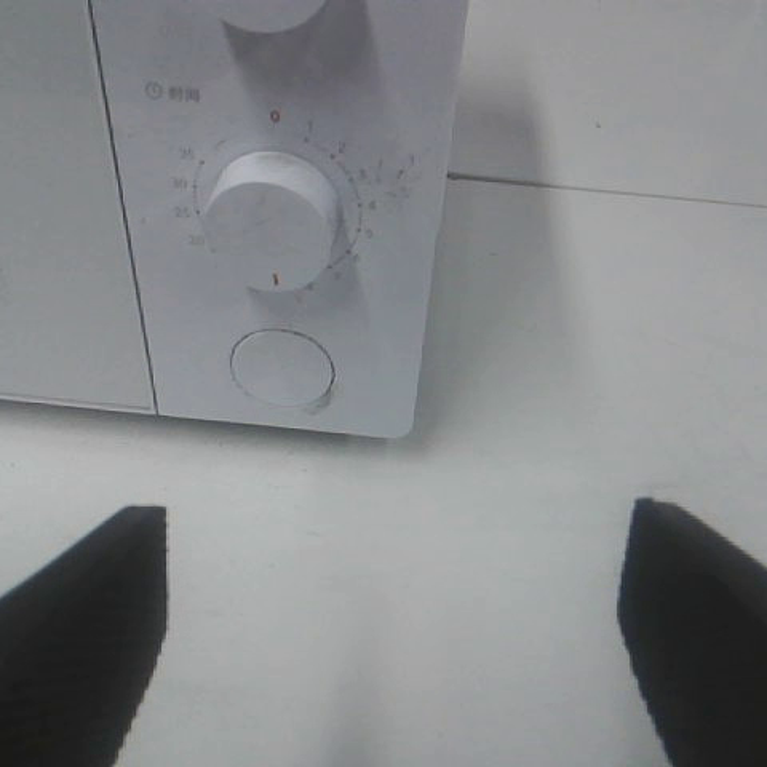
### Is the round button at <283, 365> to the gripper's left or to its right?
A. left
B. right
A

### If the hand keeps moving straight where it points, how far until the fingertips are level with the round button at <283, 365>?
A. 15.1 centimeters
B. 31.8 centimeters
A

